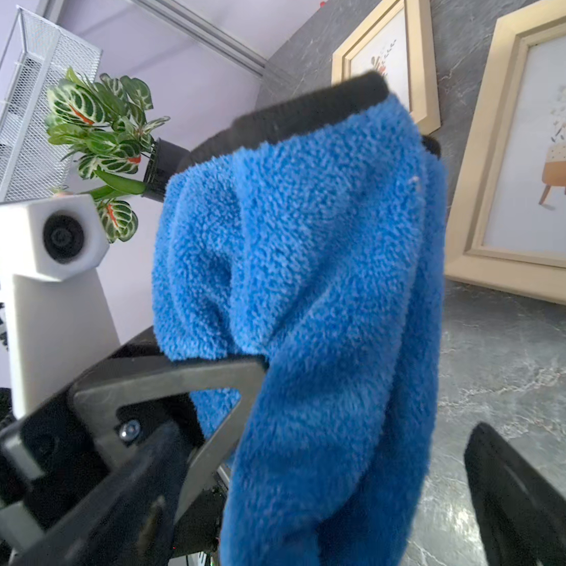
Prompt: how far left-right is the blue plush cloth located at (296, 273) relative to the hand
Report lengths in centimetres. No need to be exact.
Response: left: 1 centimetre

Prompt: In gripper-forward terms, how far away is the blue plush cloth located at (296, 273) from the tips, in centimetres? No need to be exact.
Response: 2 centimetres

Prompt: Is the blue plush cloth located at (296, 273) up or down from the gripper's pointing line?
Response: up

